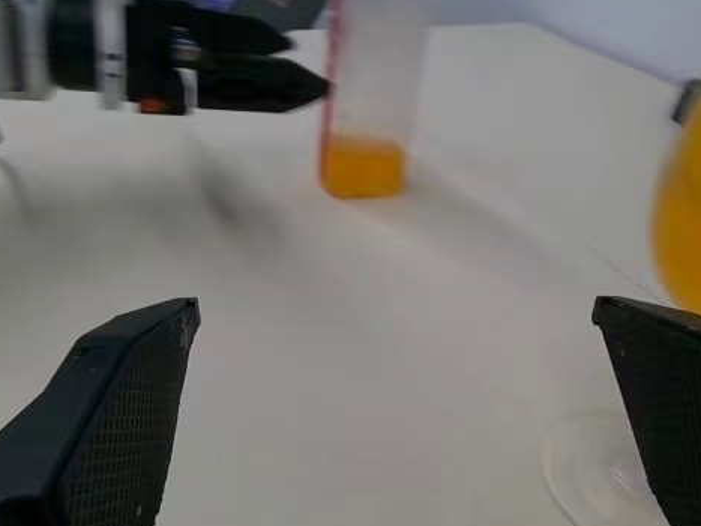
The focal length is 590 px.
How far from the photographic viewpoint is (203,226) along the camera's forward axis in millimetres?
352

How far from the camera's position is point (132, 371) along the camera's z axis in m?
0.07

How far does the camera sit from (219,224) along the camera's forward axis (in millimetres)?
355

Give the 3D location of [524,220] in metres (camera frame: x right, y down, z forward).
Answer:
(0.116, -0.029, 0.397)

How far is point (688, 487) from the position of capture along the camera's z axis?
0.254 feet

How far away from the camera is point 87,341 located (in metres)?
0.07

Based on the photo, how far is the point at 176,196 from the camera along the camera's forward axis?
14.81 inches

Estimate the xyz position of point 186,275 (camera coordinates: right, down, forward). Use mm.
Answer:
(-88, 7, 313)

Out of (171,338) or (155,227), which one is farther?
(155,227)

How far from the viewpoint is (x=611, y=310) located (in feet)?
0.33

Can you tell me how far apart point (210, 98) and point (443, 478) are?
0.732ft

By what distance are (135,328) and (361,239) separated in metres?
0.28

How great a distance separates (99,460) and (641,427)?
7.7cm

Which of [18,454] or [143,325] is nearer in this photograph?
[18,454]

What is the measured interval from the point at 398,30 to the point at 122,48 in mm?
152

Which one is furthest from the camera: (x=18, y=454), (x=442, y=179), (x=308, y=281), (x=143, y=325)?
(x=442, y=179)

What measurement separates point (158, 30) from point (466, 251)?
21.0 cm

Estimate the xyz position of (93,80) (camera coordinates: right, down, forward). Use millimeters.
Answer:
(-131, -93, 295)

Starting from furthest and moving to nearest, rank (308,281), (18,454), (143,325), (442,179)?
(442,179)
(308,281)
(143,325)
(18,454)

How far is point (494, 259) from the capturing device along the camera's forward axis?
357 millimetres

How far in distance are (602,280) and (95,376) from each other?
33.3cm

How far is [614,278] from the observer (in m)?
0.35

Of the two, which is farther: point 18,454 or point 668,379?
point 668,379
